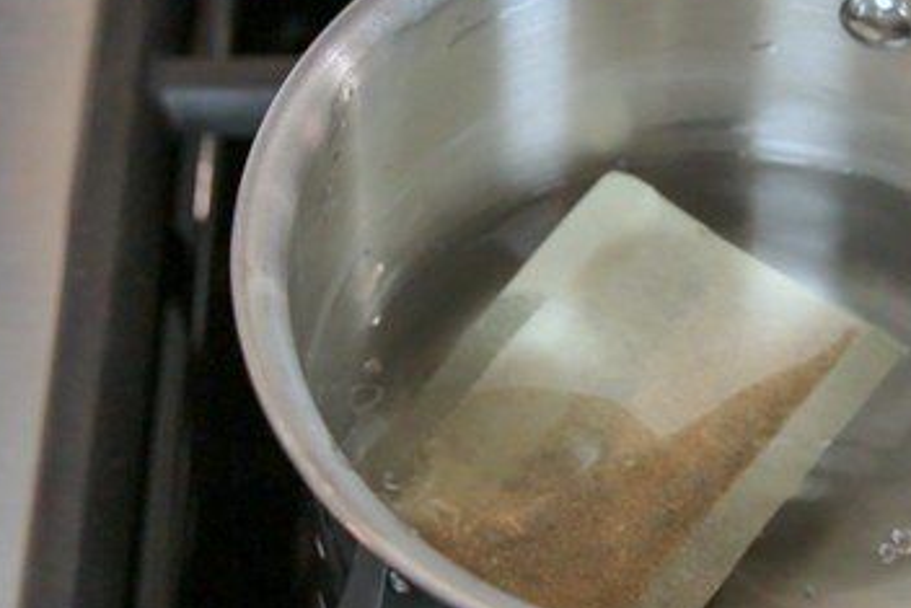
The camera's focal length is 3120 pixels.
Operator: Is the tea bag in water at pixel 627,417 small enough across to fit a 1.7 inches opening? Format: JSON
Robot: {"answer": false}
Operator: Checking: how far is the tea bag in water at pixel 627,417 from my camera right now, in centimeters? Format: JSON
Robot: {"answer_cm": 55.5}
